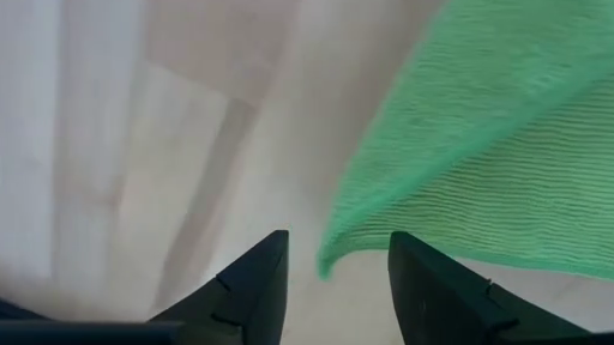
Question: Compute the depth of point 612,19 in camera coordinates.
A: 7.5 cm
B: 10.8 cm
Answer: B

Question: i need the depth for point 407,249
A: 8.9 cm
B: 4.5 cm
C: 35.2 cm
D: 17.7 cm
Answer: A

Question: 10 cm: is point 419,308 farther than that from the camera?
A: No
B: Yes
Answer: A

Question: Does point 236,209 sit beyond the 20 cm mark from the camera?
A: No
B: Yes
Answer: A

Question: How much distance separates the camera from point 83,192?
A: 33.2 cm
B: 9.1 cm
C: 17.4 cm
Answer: C

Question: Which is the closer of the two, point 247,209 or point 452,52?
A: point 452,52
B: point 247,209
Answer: A

